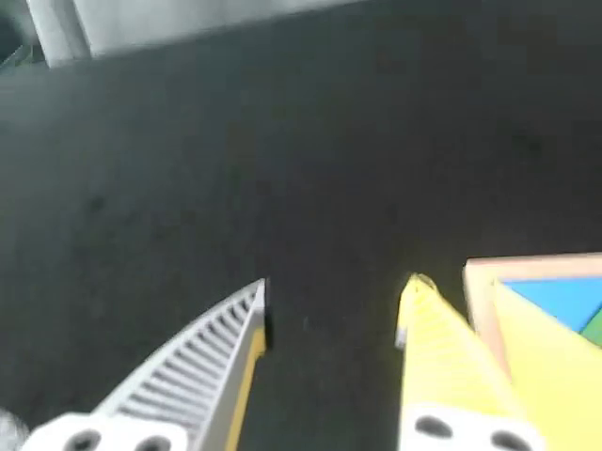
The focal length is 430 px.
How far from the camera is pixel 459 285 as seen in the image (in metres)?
0.200

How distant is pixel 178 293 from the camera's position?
0.226 metres

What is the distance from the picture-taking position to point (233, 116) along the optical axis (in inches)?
12.04

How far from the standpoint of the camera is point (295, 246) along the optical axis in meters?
0.229

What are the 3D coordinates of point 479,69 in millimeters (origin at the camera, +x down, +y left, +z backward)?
(-99, -125, -284)

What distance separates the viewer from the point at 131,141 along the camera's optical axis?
31.2 cm

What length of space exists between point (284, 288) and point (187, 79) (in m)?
0.214

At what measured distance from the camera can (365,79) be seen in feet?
0.993

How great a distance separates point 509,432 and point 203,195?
215mm

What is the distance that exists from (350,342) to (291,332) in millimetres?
28

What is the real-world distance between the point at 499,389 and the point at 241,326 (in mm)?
59

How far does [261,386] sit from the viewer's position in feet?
0.619

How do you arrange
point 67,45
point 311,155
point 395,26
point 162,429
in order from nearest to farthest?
point 162,429 < point 311,155 < point 395,26 < point 67,45

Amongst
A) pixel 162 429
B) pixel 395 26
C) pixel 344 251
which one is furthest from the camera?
pixel 395 26

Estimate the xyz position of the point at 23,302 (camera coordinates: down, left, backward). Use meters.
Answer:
(0.046, 0.150, -0.242)

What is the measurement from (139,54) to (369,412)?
1.159 ft

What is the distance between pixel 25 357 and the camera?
0.732ft

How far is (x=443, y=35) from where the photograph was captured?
315 mm

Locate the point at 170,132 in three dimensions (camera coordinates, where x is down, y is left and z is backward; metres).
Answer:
(-0.063, 0.087, -0.309)

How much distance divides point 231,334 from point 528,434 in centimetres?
6.3

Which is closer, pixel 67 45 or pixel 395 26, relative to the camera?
pixel 395 26

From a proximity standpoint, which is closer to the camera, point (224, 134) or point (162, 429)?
point (162, 429)

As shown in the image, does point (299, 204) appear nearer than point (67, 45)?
Yes
